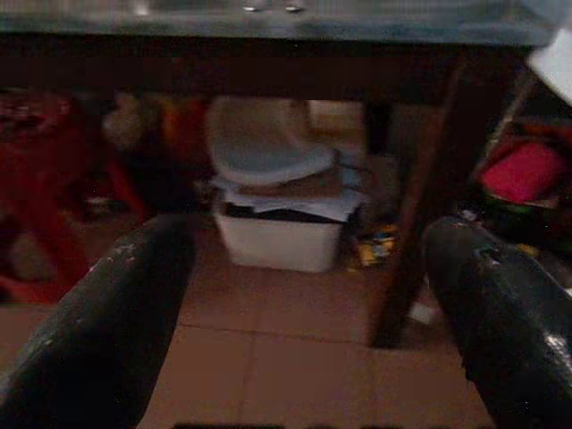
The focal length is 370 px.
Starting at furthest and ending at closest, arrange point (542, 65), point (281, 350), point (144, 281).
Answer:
point (281, 350)
point (542, 65)
point (144, 281)

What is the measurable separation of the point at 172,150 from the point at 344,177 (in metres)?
0.467

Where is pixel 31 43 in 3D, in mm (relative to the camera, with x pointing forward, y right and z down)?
(382, -269, -179)

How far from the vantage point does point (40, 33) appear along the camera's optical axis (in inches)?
14.29

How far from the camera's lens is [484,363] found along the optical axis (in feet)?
0.238

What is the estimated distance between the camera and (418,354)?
2.642ft

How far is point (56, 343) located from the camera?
0.058m

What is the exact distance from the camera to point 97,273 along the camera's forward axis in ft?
0.226

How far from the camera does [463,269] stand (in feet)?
0.262

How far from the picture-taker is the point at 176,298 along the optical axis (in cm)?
8.5

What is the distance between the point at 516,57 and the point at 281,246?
62.8 centimetres

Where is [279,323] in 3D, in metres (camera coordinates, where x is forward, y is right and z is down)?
(0.864, -0.021, 0.259)

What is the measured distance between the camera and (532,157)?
84.7 cm

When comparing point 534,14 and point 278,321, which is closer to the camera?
point 534,14

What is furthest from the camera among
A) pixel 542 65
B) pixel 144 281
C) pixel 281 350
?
pixel 281 350

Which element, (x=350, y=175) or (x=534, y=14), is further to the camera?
(x=350, y=175)

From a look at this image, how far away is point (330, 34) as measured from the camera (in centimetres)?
33.4

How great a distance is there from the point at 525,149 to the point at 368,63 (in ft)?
2.234

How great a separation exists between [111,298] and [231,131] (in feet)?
2.924

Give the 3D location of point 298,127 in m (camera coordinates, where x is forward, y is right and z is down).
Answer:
(0.933, 0.027, -0.221)

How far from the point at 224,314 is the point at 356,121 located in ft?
1.881

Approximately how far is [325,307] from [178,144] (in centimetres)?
56.5
